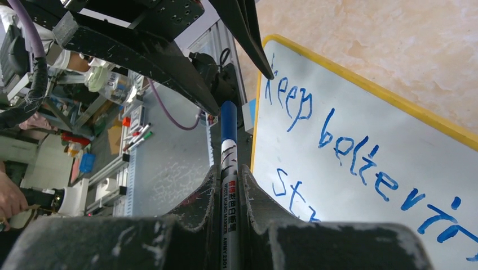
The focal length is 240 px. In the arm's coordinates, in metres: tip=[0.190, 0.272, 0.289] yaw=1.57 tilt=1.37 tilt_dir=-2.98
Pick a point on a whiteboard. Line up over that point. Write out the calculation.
Whiteboard: pixel (361, 160)
Spot straight below the gripper: (323, 204)
Error right in the picture ≈ 0.055 m
Error up in the picture ≈ 0.022 m
Picture right, in the arm's axes = (cos(yaw), sin(yaw)) = (cos(1.57), sin(1.57)) = (0.001, 1.000)
Picture up, in the arm's axes = (-sin(yaw), cos(yaw)) = (-1.000, 0.001)
Move = error right * picture right + error up * picture up = 0.055 * (0.001, 1.000) + 0.022 * (-1.000, 0.001) = (-0.022, 0.055) m
New position = tip + move = (0.190, 0.272) + (-0.022, 0.055) = (0.168, 0.327) m
Distance to move = sqrt((-0.022)^2 + 0.055^2) = 0.059 m
Lined up already (within 0.02 m)? 0.059 >= 0.02, so no
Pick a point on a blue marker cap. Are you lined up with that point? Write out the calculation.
Blue marker cap: pixel (228, 108)
Spot straight below the gripper: (323, 204)
Error right in the picture ≈ -0.013 m
Error up in the picture ≈ 0.055 m
Picture right, in the arm's axes = (cos(yaw), sin(yaw)) = (cos(1.57), sin(1.57)) = (0.001, 1.000)
Picture up, in the arm's axes = (-sin(yaw), cos(yaw)) = (-1.000, 0.001)
Move = error right * picture right + error up * picture up = -0.013 * (0.001, 1.000) + 0.055 * (-1.000, 0.001) = (-0.055, -0.013) m
New position = tip + move = (0.190, 0.272) + (-0.055, -0.013) = (0.135, 0.259) m
Distance to move = sqrt((-0.055)^2 + (-0.013)^2) = 0.057 m
Lined up (within 0.02 m)? 0.057 >= 0.02, so no
